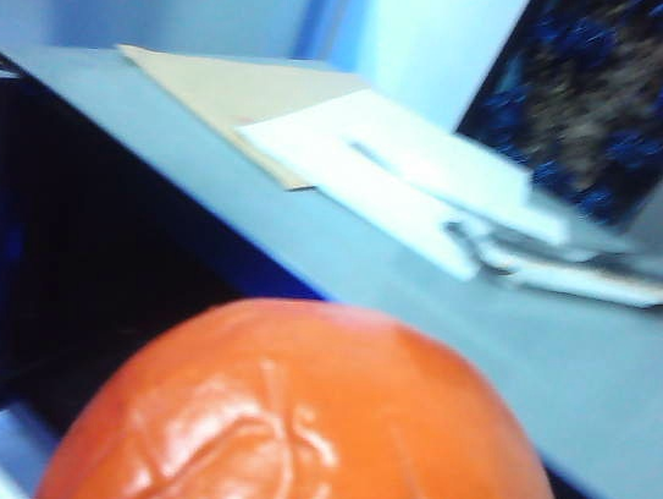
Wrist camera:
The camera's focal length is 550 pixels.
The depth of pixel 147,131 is 253 millimetres.
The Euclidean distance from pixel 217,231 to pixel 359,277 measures 58 millimetres.
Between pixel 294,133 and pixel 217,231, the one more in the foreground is pixel 217,231.
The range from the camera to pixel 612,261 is 323 millimetres.
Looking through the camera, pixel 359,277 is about 219 millimetres away.
